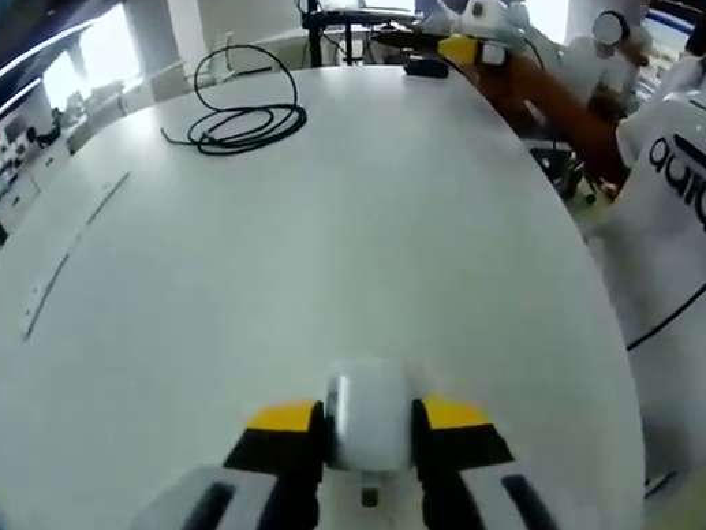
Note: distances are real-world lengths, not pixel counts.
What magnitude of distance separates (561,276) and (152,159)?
1.739 ft

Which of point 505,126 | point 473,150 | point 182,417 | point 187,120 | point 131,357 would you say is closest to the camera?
point 182,417

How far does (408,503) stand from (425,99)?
485mm

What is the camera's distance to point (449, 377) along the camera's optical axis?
138 mm

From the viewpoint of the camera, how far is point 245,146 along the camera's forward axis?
0.318m

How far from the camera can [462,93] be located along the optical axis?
0.416 meters

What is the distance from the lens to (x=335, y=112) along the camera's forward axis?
1.200ft

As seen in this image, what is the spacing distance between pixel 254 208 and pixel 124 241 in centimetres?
15.6

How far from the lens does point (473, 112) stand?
355 mm

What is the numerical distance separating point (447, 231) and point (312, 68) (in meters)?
0.614

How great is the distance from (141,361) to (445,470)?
0.197 metres

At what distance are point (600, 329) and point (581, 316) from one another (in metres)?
0.019

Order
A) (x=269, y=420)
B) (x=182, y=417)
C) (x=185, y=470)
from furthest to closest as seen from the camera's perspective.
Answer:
1. (x=182, y=417)
2. (x=185, y=470)
3. (x=269, y=420)

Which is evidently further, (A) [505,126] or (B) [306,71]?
(B) [306,71]

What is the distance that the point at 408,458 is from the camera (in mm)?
84

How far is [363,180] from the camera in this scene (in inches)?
9.96

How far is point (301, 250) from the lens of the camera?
205 millimetres

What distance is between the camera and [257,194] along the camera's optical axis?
0.830 feet

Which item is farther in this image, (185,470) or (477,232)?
(477,232)

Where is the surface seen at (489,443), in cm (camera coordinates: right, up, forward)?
(4.2, -5.5, 6.9)

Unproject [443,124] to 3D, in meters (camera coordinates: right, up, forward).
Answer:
(0.114, 0.180, 0.326)

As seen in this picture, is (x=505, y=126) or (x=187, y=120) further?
(x=187, y=120)

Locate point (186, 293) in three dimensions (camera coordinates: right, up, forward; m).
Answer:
(-0.124, -0.020, 0.187)
